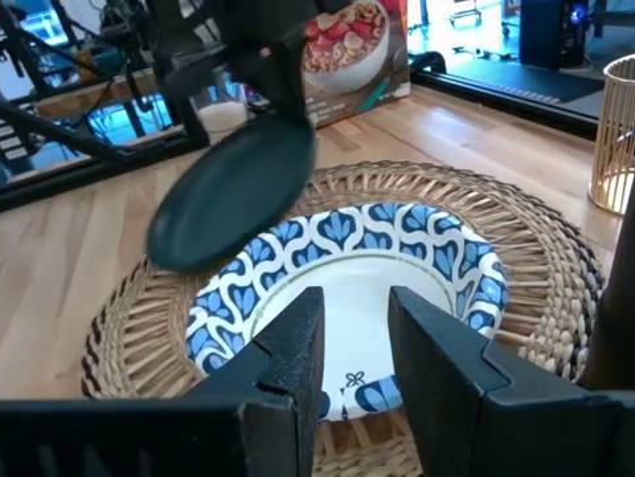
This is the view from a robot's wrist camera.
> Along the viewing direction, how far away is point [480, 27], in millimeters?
3546mm
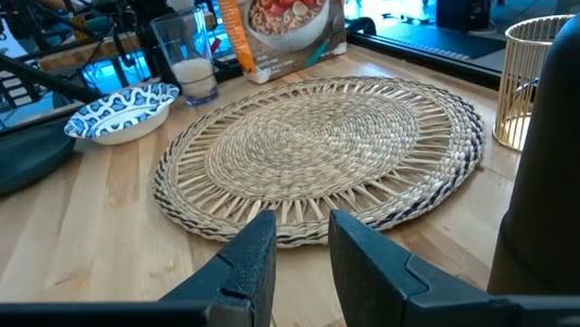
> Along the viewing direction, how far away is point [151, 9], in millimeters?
565mm
